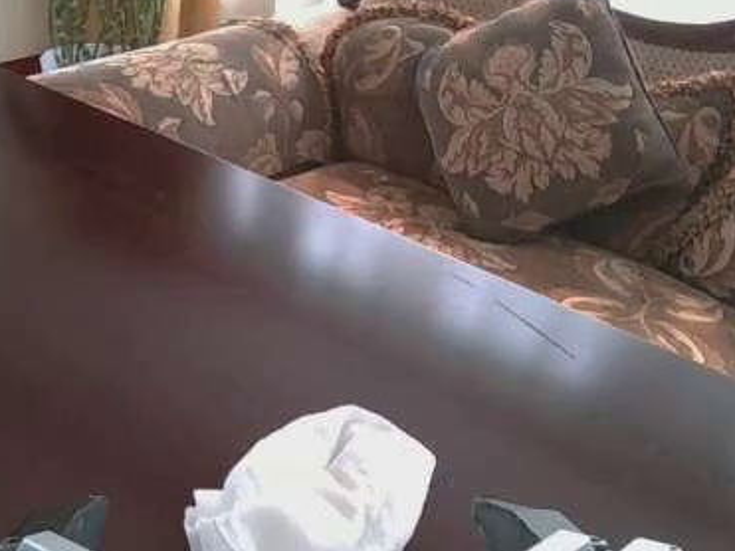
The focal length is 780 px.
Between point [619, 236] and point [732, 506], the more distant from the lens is point [619, 236].
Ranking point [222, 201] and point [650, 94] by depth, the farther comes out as point [650, 94].
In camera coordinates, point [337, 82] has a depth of one hundred forty-eight centimetres.
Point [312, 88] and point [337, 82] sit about five centimetres from each other.
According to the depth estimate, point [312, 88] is one hundred forty-six centimetres from the camera.
